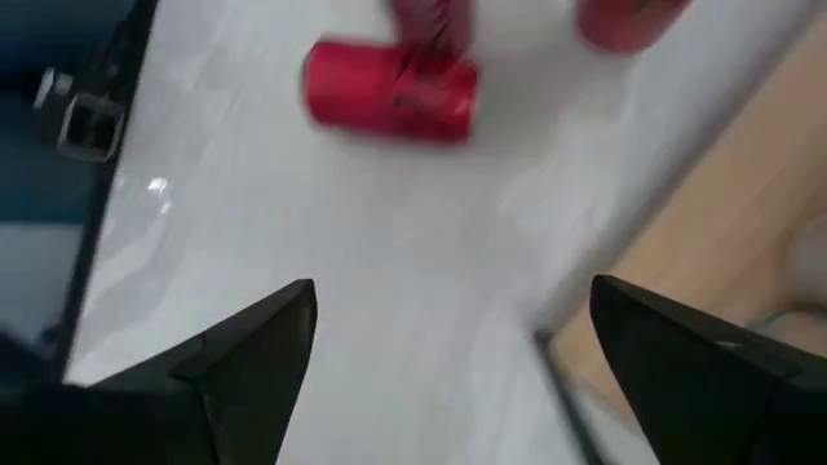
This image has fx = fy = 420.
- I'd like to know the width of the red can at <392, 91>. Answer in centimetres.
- 5.6cm
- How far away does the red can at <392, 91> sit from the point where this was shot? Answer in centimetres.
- 27.4cm
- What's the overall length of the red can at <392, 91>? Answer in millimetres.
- 116mm
